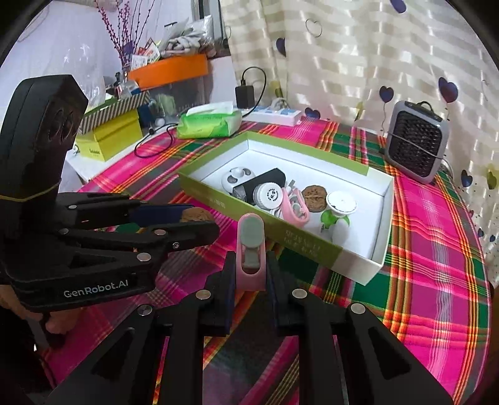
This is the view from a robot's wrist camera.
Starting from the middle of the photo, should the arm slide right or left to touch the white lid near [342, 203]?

right

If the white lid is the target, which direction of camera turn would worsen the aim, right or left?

left

